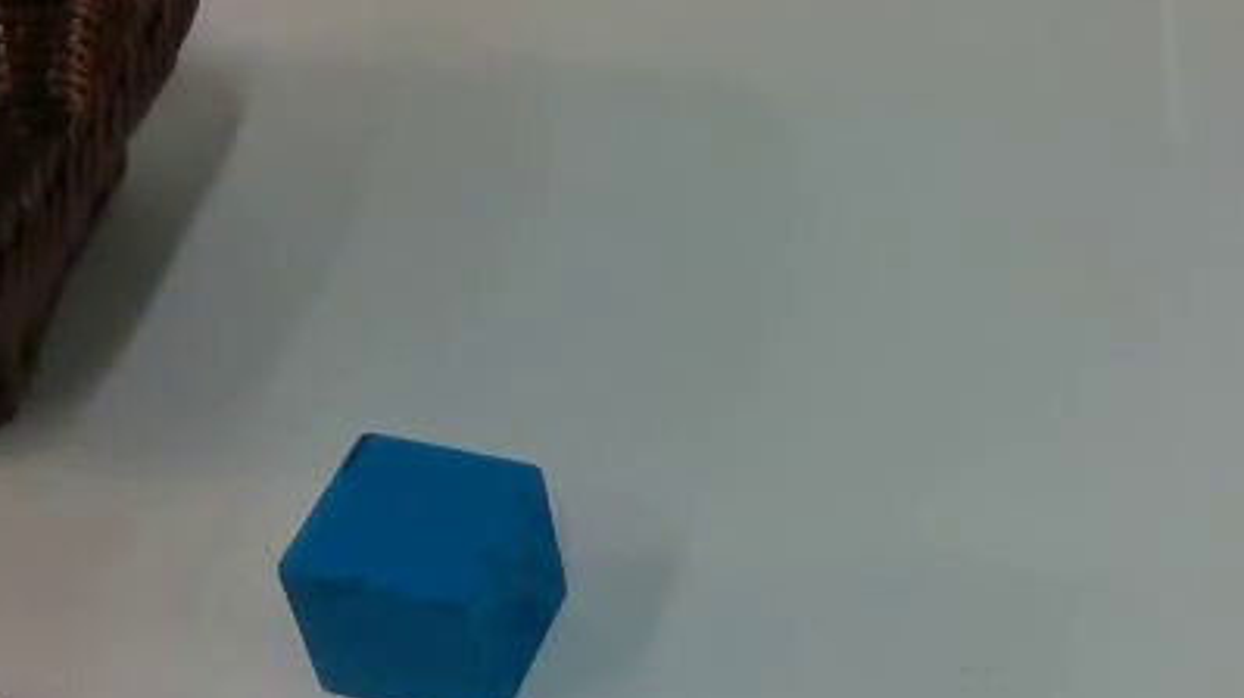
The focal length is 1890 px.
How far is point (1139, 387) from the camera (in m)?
0.551
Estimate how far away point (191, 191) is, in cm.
62.8
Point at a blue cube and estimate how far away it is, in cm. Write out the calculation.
Pixel: (425, 578)
Opposite edges: (287, 546), (560, 607)
Size in pixels = √((560 - 287)² + (607 - 546)²) = 280 px
Physical size ≈ 7.3 cm
Distance from the camera = focal length · physical size / size in pixels = 1890 · 7.3 / 280 = 49.3 cm
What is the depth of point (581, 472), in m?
0.537
